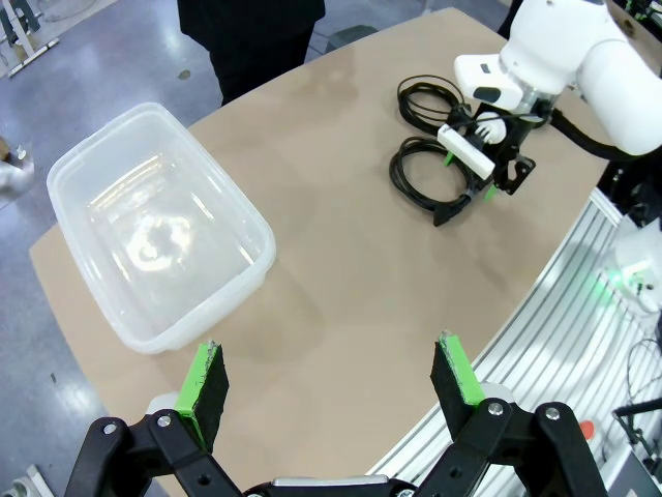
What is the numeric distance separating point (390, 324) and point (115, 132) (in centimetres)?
48.4

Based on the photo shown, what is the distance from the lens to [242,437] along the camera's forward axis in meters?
0.42

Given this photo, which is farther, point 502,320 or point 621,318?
point 621,318

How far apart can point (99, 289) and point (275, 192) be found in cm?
30.0

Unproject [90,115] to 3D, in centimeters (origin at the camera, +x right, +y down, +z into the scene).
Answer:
(-137.9, -80.2, 175.2)

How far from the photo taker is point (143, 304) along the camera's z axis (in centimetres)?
47.1

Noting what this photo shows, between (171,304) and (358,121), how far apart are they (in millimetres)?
439

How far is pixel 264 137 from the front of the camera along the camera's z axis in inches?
24.11

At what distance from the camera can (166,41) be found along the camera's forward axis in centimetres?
202.6

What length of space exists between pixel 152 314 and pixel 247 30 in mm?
613

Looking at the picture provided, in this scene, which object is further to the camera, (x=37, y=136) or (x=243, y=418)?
(x=37, y=136)

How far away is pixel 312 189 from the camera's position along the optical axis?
0.58m

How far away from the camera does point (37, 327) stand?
1265 millimetres

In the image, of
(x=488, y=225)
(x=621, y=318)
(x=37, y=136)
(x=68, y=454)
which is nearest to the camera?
(x=488, y=225)

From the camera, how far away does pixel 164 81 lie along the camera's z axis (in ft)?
6.15

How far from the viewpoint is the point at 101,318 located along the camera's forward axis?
46.2cm

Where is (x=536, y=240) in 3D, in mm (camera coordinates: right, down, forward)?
(354, -24, 578)

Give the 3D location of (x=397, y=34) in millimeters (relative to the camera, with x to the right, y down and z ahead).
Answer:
(161, -522, 777)

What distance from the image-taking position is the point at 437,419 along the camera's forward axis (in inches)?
22.79

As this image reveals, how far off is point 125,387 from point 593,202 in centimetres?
109.3

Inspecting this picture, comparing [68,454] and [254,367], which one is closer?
[254,367]

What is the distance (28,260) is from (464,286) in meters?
1.85

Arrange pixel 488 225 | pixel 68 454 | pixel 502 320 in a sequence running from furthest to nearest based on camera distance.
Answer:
pixel 68 454 → pixel 488 225 → pixel 502 320
